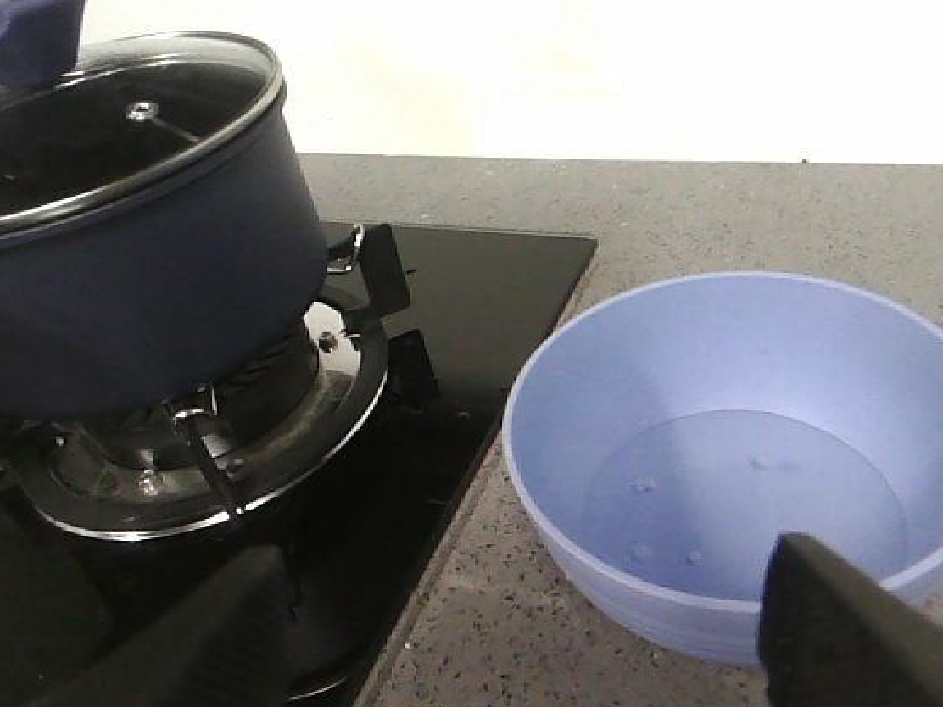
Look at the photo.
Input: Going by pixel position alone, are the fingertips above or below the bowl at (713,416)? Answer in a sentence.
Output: In the image, the fingertips are below the bowl at (713,416).
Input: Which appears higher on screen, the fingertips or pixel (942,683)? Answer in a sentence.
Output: In the photo, the fingertips appear higher than pixel (942,683).
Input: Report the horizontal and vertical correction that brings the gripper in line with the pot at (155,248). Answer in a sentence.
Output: I'd say 12.5 cm to the left and 1.2 cm up.
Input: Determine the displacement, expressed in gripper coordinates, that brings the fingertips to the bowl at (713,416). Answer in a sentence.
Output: Using the gripper's own axes, the move from the fingertips to the bowl at (713,416) is 7.5 cm to the right, 6.3 cm down and 20.8 cm forward.
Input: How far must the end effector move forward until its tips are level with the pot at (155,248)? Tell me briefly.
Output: About 18.2 cm.
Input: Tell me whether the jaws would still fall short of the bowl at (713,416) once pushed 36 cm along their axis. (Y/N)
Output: N.
